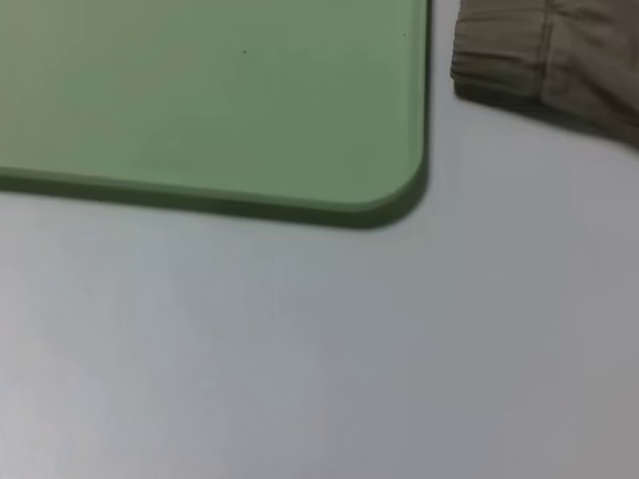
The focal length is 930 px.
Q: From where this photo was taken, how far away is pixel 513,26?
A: 0.436 metres
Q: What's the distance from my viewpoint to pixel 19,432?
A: 0.349 metres
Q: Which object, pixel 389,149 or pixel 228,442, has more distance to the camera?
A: pixel 389,149
